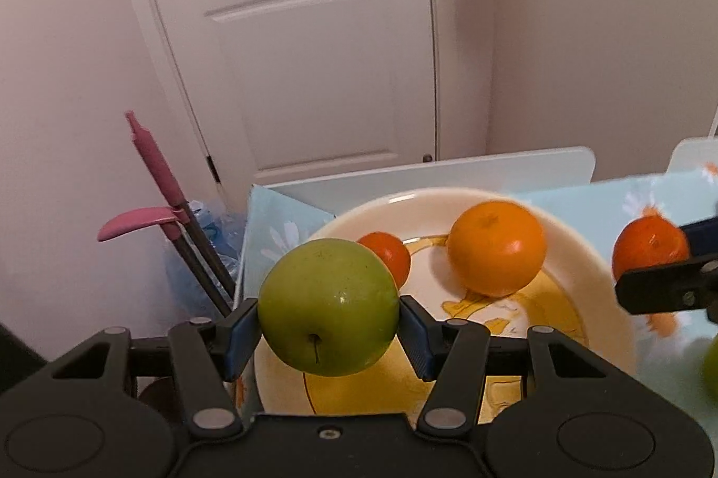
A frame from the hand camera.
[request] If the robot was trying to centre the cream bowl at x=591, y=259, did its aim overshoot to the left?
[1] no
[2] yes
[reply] 2
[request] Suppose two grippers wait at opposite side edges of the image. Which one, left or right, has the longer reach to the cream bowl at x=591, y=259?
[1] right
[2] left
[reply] 2
